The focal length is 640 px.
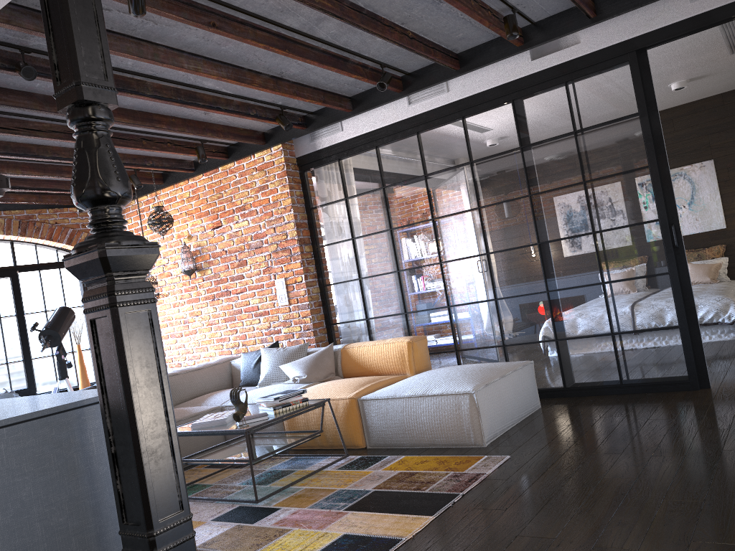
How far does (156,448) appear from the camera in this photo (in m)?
1.79

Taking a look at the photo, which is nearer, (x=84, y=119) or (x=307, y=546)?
(x=84, y=119)

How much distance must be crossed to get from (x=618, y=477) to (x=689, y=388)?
180cm

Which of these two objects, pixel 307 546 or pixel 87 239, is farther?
pixel 307 546

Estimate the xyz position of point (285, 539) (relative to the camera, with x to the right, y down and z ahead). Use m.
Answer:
(-0.36, 1.15, 2.82)

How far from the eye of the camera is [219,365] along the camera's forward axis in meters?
6.04

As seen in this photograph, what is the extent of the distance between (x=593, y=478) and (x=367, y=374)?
8.05 ft

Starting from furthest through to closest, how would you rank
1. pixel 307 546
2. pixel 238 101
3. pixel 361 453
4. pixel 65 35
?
pixel 238 101 > pixel 361 453 > pixel 307 546 > pixel 65 35

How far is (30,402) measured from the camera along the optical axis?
7.36ft

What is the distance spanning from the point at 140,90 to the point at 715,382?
4.45 m

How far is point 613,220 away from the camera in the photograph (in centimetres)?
456

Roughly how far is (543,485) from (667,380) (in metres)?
1.96

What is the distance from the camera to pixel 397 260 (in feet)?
18.4

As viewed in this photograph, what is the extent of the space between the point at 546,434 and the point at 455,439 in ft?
1.81

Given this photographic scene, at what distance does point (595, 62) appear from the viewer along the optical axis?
4.52 meters

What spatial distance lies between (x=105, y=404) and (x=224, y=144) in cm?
472

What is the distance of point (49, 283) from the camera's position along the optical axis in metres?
41.2

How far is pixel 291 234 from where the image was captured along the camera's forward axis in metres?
6.00

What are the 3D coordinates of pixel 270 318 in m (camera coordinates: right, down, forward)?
(-0.95, 0.38, 6.23)

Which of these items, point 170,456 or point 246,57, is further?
point 246,57

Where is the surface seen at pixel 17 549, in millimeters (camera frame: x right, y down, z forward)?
(-965, 744, 1756)

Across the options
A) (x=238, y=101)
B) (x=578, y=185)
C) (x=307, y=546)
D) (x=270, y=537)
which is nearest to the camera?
(x=307, y=546)

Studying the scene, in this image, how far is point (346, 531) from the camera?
2784mm
